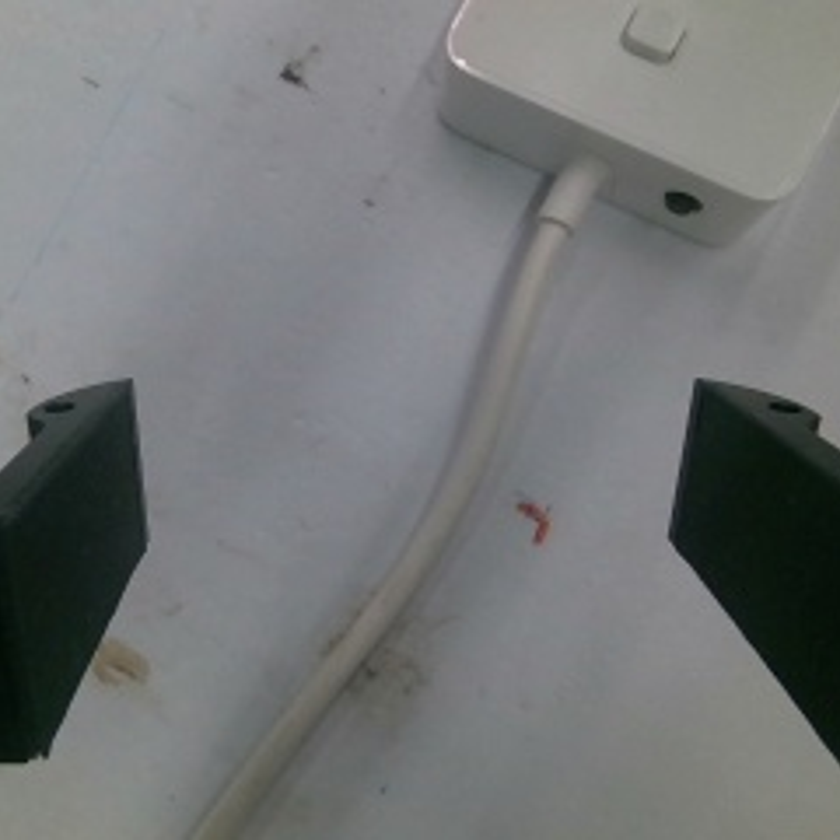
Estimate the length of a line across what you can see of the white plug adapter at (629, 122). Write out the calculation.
Actual size ≈ 8.7 cm
Edges: (446, 122), (831, 122)
Size in the image = 831 - 446 = 385 px
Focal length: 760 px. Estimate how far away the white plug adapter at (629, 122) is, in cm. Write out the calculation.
Depth = focal length × actual size / size in the image = 760 × 8.7 / 385 = 17.2 cm
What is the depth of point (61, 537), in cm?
8.3
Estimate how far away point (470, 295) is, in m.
0.198
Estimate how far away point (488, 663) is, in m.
0.186
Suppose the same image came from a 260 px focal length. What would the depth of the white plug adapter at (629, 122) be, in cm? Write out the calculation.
Depth = focal length × actual size / size in the image = 260 × 8.7 / 385 = 5.9 cm
